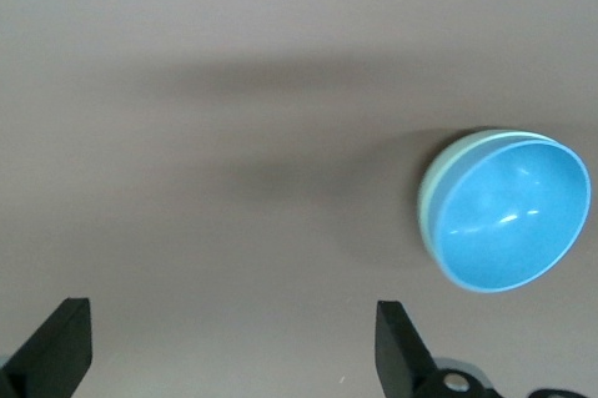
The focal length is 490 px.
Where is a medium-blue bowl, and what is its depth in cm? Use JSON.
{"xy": [504, 192], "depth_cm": 42.6}
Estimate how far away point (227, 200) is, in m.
0.43
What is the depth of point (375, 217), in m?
0.45
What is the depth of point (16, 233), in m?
0.43
